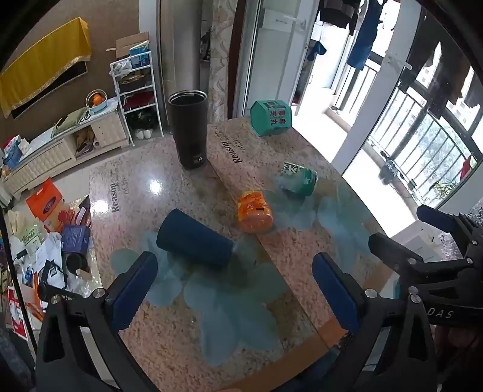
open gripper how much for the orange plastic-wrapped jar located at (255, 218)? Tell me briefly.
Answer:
Maybe 59 millimetres.
